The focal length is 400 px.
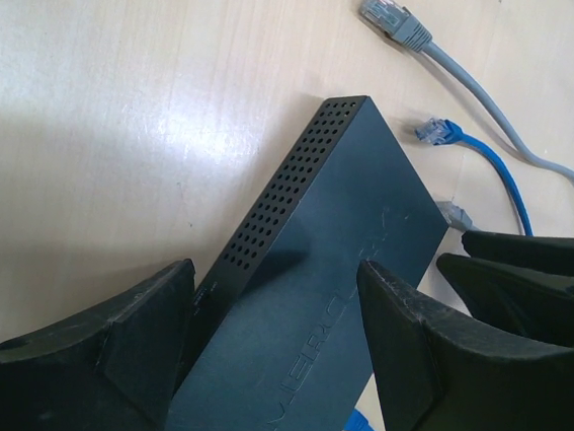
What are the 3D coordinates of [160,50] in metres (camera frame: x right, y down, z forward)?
(-0.042, -0.055, 0.133)

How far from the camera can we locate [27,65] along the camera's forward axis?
0.111 meters

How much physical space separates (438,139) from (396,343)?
0.148 meters

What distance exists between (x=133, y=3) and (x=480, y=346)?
0.134 metres

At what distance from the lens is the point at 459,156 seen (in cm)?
26.0

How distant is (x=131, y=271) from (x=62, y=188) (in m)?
0.036

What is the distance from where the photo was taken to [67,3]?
0.377 feet

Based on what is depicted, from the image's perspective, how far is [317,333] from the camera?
16.8 cm

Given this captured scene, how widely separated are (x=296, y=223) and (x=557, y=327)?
0.514ft

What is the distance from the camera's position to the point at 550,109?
34.0cm

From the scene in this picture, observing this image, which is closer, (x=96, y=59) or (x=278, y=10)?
(x=96, y=59)

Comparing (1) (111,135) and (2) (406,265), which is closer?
(1) (111,135)

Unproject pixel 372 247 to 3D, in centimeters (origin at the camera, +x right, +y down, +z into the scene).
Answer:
(3.9, 1.5, 18.1)

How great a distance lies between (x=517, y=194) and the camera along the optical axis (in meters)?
0.314

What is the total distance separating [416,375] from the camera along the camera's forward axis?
80 mm

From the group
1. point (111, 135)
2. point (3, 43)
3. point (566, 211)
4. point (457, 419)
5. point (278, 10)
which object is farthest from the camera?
point (566, 211)

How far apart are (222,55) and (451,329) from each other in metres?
0.120

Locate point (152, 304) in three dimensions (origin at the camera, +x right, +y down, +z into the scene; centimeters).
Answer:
(-3.6, 2.4, 10.6)

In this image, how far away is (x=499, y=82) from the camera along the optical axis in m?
0.279

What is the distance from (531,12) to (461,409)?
33.1 cm

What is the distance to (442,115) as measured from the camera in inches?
9.49

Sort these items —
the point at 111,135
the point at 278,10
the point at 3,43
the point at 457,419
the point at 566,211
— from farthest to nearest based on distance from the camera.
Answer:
1. the point at 566,211
2. the point at 278,10
3. the point at 111,135
4. the point at 3,43
5. the point at 457,419
